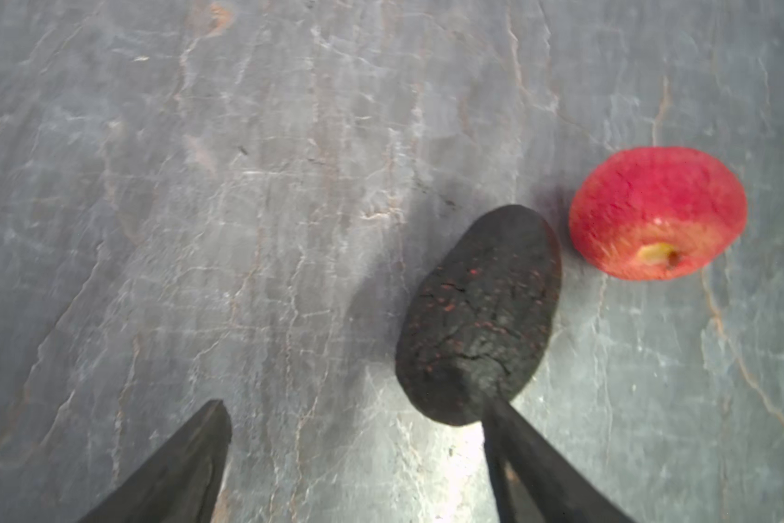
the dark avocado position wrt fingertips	right by 4.5 cm / up by 1.3 cm / forward by 2.2 cm
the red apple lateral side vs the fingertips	right
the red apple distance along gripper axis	5.2 cm
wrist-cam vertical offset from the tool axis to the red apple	up by 4.3 cm
